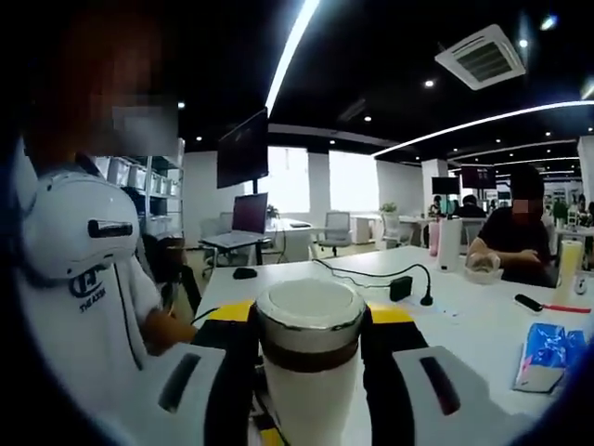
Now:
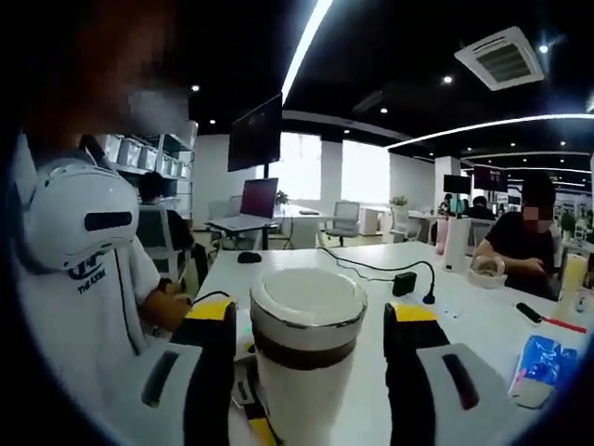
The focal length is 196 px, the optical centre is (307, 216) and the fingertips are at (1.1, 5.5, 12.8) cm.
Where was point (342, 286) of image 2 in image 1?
[341, 292]
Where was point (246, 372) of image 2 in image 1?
[253, 384]
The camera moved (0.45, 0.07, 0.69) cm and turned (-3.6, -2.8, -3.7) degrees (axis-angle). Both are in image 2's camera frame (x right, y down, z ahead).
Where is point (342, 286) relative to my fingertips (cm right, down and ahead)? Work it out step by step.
Same point in image 1: (341, 292)
Lens distortion: small
With the camera's turn undone = (341, 292) rotated by (3.6, 2.8, 3.7) degrees = (346, 281)
Parallax in y = 281 - 286 = -5 px, too small to triangulate
Depth by eye ≈ 10.3 cm
Right of the camera ≈ 2.0 cm
Down from the camera ≈ 3.9 cm
From the fingertips = (right, down, depth) - fingertips = (2.0, 3.9, 10.3) - (1.1, 5.5, 12.8) = (0.9, -1.6, -2.5) cm
Is that point where the fingertips would close? maybe
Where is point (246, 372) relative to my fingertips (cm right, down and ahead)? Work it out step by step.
Same point in image 1: (253, 384)
Lens distortion: too large to triangulate
Depth by eye ≈ 17.9 cm
Right of the camera ≈ -7.7 cm
Down from the camera ≈ 19.7 cm
From the fingertips = (right, down, depth) - fingertips = (-7.7, 19.7, 17.9) - (1.1, 5.5, 12.8) = (-8.8, 14.2, 5.1) cm
Is that point where the fingertips would close? no
